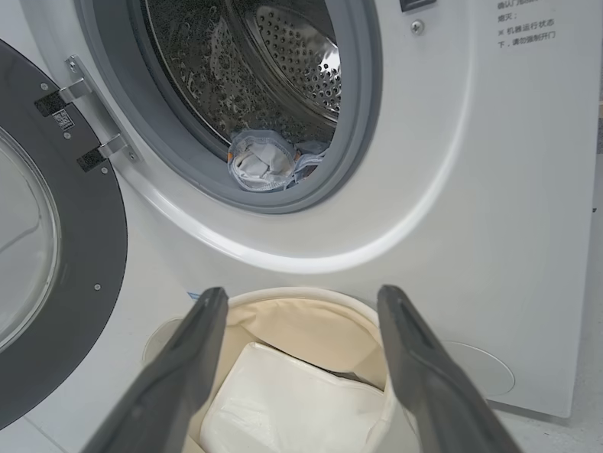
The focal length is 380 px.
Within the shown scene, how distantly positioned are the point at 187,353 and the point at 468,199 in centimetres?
27.1

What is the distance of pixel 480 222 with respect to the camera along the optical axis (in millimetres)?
305

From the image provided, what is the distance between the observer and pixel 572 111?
226 millimetres

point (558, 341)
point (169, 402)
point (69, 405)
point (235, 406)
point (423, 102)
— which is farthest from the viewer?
point (69, 405)

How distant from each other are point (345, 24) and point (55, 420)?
3.028 feet

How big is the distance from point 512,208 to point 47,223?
1.600ft

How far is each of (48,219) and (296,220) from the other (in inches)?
11.56

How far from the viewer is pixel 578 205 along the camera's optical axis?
25.9cm

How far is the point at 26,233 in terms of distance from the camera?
428mm

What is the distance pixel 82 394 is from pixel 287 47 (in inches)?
32.83

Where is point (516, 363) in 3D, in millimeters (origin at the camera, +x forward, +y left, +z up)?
(392, -229, -146)

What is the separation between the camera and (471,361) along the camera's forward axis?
42.4 cm

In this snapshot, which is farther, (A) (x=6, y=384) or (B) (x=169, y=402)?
(A) (x=6, y=384)

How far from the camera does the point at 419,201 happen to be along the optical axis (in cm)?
33.7

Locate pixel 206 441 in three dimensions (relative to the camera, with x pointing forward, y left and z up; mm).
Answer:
(458, 119, -269)

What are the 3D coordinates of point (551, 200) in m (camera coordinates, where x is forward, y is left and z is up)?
(0.265, -0.177, 0.018)

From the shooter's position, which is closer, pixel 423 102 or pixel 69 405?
pixel 423 102

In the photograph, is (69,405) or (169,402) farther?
(69,405)

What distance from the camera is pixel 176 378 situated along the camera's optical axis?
74 millimetres

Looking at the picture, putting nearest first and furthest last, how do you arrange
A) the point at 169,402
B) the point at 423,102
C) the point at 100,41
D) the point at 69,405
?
the point at 169,402 < the point at 423,102 < the point at 100,41 < the point at 69,405

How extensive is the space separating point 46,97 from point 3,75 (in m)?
0.044

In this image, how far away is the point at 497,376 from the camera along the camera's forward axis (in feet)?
1.380

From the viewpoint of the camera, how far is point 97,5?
1.279ft
